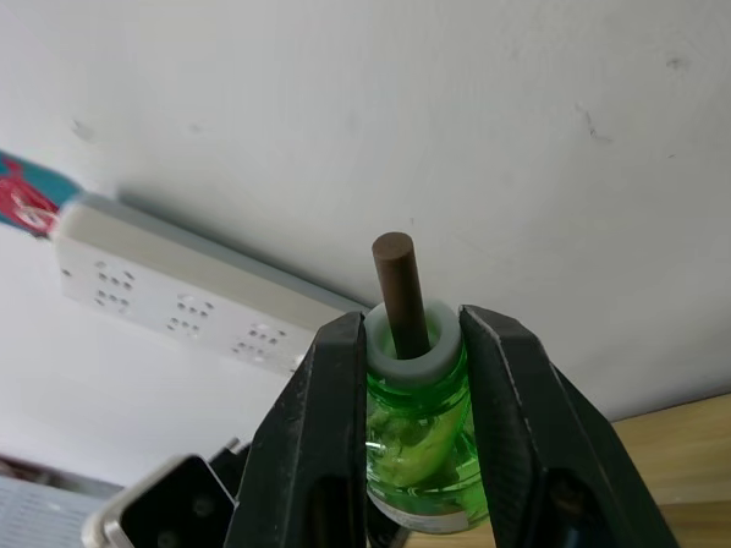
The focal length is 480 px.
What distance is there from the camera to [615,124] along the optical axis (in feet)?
0.609

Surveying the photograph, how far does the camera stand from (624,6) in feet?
0.504

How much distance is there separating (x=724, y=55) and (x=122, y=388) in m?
0.582

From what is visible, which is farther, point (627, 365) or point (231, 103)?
point (627, 365)

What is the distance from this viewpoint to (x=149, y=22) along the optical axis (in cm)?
20.1

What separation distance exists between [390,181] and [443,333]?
0.509 ft

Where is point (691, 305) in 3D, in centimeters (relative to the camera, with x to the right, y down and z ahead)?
(18.1, 1.7, 25.9)

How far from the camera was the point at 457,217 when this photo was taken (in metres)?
0.245

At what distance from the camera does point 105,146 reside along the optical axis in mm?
263

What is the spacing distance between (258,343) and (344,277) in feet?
0.224

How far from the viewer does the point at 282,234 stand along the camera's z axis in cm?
29.3

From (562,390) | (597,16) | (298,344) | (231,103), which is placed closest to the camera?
(562,390)

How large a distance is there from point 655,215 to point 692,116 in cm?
5.2

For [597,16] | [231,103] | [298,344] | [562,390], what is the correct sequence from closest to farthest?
[562,390]
[597,16]
[231,103]
[298,344]

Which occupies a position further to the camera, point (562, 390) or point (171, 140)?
point (171, 140)

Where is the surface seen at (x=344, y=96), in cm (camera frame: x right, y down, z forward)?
(-0.9, -7.7, 20.5)

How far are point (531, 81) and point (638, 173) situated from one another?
6.5 cm

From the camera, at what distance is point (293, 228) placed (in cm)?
28.6

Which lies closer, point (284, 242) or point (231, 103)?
point (231, 103)

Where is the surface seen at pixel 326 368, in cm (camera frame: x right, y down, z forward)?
(-0.6, 1.5, 7.4)

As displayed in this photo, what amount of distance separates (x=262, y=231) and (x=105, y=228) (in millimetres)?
86

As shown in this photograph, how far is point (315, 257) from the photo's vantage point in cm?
30.2

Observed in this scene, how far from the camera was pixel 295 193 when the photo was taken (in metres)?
0.263
